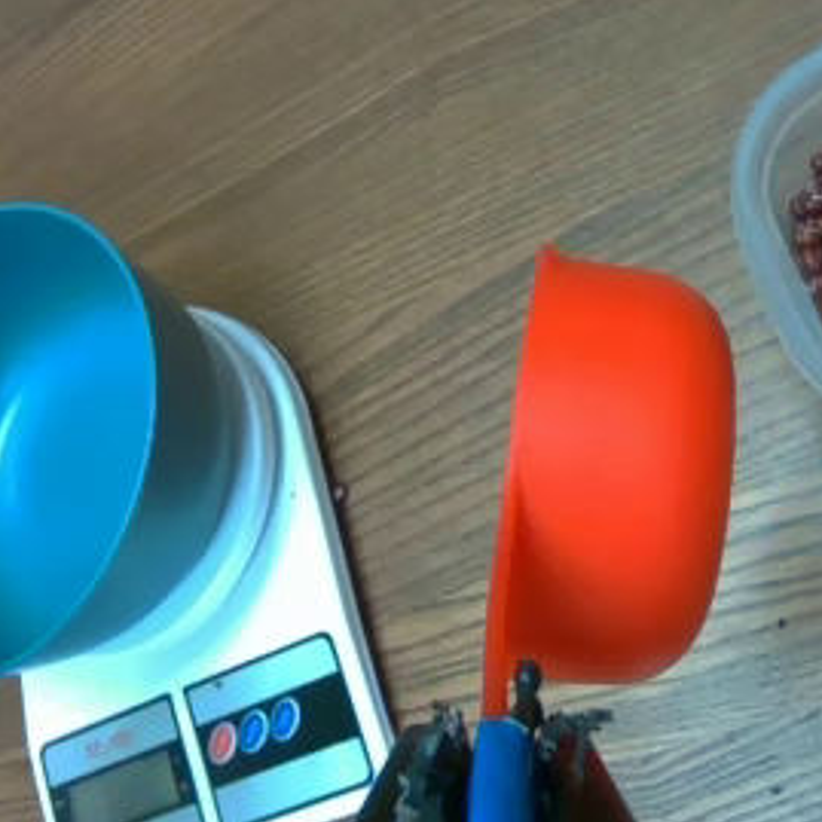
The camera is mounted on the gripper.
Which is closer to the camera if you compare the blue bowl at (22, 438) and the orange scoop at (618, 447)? the orange scoop
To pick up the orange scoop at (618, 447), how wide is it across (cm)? approximately 2.7 centimetres
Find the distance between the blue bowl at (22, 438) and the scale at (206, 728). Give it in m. approximately 0.144 metres
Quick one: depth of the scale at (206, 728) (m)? approximately 0.369 metres
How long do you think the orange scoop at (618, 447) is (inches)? approximately 2.1 inches
